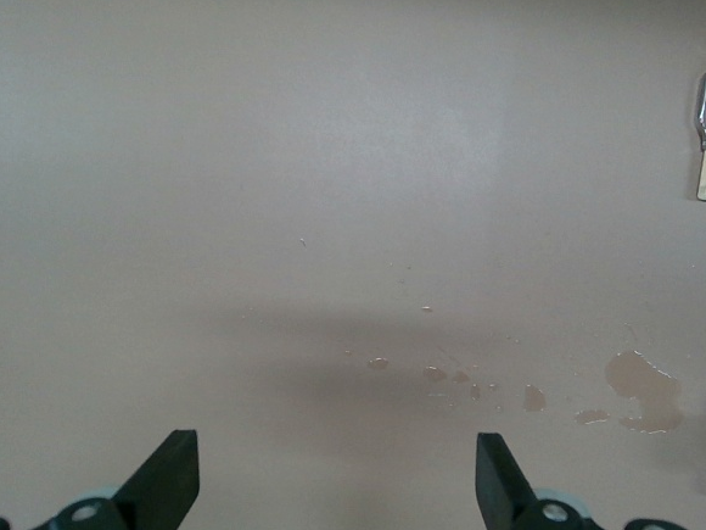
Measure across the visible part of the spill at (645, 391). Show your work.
True size ≈ 11.5 cm
Endpoints: (633, 351), (659, 432)
Size in the image = √((659 - 633)² + (432 - 351)²) = 85 px
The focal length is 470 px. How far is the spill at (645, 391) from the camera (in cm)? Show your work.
Distance from the camera = focal length × true size / size in the image = 470 × 11.5 / 85 = 63.6 cm
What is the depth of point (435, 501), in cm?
63.3
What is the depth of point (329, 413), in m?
0.626
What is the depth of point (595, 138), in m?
0.575
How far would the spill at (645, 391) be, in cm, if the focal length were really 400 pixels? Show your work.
Distance from the camera = focal length × true size / size in the image = 400 × 11.5 / 85 = 54.1 cm
